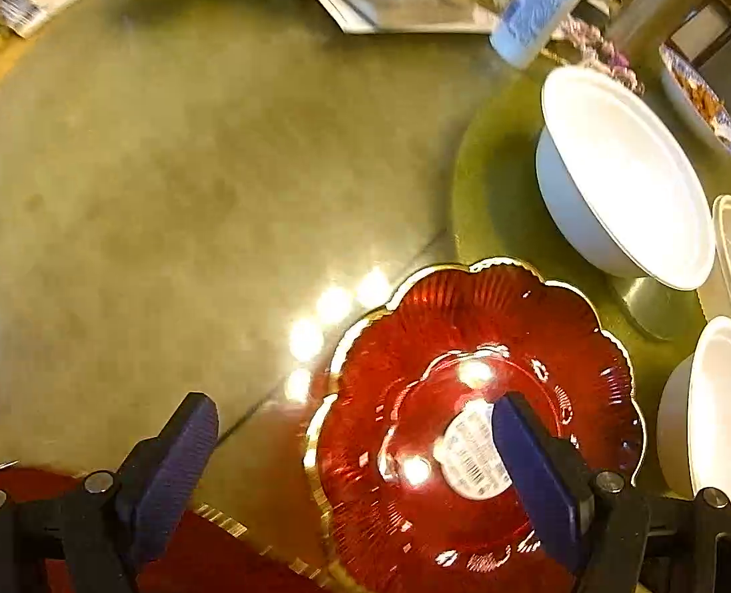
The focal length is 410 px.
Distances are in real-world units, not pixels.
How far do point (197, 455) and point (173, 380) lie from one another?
0.309 feet

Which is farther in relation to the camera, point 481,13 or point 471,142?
point 481,13

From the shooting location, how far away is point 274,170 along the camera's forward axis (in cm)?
21.8

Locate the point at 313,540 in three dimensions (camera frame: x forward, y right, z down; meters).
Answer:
(0.168, -0.024, 0.115)

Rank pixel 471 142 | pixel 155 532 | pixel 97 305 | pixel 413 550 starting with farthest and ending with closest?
pixel 471 142, pixel 97 305, pixel 413 550, pixel 155 532

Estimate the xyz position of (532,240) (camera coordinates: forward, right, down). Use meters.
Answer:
(0.226, 0.098, -0.033)

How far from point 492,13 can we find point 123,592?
423mm

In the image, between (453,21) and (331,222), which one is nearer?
(331,222)

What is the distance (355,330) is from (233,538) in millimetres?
115

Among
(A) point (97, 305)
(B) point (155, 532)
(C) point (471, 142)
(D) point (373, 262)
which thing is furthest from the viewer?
(C) point (471, 142)

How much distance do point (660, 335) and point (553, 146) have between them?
15.5 cm

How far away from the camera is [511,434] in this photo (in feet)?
0.330

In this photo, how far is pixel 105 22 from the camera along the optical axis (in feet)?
0.703

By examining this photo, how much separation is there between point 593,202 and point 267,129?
182mm

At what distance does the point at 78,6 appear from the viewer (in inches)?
8.35

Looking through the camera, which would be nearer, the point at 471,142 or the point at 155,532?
the point at 155,532

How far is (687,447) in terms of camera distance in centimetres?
15.7

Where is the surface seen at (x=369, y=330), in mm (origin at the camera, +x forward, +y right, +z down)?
(148, 2, 12)

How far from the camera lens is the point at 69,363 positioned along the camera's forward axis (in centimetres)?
16.0

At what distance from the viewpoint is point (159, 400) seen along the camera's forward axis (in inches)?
6.66

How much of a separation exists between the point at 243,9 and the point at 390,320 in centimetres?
26.6

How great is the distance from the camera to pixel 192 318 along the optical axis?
185 mm

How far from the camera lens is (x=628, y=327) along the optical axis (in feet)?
0.746
